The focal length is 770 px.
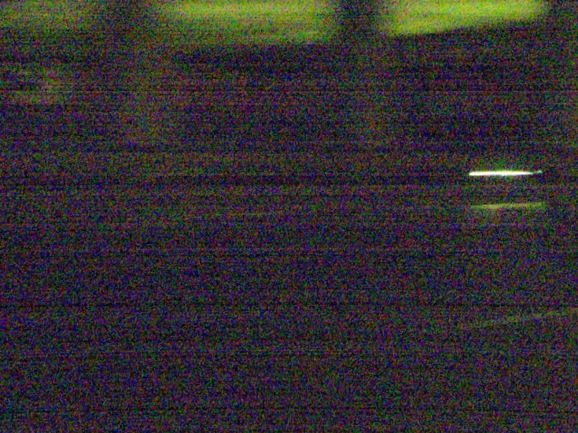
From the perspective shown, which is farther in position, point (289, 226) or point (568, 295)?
point (289, 226)

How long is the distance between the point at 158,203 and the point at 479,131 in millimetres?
36133

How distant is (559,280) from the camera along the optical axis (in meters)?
8.08

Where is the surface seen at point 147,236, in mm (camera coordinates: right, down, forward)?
(-1906, 245, 10552)

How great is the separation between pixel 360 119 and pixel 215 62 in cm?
2845

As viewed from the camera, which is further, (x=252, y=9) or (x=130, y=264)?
(x=252, y=9)

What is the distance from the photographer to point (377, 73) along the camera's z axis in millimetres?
12181

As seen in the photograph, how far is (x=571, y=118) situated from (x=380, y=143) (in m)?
4.57

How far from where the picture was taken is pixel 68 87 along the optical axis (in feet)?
113

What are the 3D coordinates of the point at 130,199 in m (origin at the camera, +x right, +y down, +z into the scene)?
(-1.84, -0.19, 9.04)

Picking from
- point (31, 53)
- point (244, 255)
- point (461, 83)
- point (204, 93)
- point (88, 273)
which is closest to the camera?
point (88, 273)

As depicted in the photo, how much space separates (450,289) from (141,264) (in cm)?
335

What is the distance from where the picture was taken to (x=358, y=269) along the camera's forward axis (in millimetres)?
8545

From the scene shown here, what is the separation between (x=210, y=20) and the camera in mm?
23984

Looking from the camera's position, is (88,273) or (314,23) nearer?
(88,273)

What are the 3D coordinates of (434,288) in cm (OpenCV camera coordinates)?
(141, 66, 759)

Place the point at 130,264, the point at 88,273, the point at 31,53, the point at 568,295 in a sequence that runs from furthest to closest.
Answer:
1. the point at 31,53
2. the point at 130,264
3. the point at 88,273
4. the point at 568,295

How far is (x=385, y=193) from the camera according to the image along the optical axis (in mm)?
10827

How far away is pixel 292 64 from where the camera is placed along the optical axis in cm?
3768

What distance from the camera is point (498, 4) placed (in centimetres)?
2207

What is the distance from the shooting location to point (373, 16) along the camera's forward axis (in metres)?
12.1

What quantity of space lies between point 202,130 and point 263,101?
584 centimetres

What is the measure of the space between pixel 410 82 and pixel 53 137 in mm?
21558
